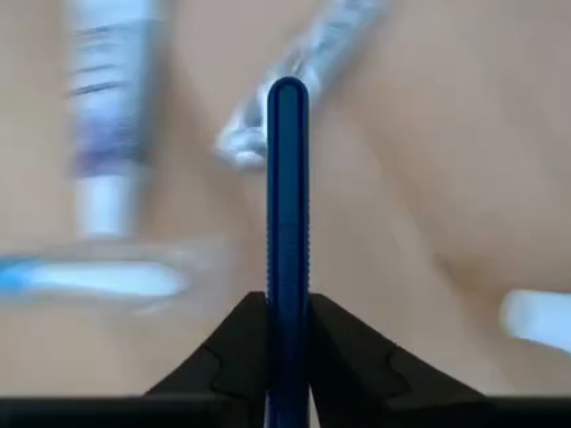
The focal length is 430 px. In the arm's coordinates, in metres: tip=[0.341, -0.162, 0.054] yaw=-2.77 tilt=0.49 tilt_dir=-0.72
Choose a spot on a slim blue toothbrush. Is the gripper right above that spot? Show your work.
Slim blue toothbrush: at (286, 198)
Going straight down, the gripper lands at: (287, 316)
Offset right in the picture ≈ 0.003 m
Offset up in the picture ≈ 0.027 m
Picture right, in the arm's axes = (cos(yaw), sin(yaw)) = (cos(-2.77), sin(-2.77)) = (-0.932, -0.363)
Picture up, in the arm's axes = (-sin(yaw), cos(yaw)) = (0.363, -0.932)
Move = offset right × picture right + offset up × picture up = 0.003 × (-0.932, -0.363) + 0.027 × (0.363, -0.932) = (0.007, -0.026) m
Goal = tip + move = (0.341, -0.162) + (0.007, -0.026) = (0.348, -0.188) m
Length of the move = √(0.007² + (-0.026)²) = 0.027 m
Lined up (within 0.02 m)? 0.027 ≥ 0.02, so no
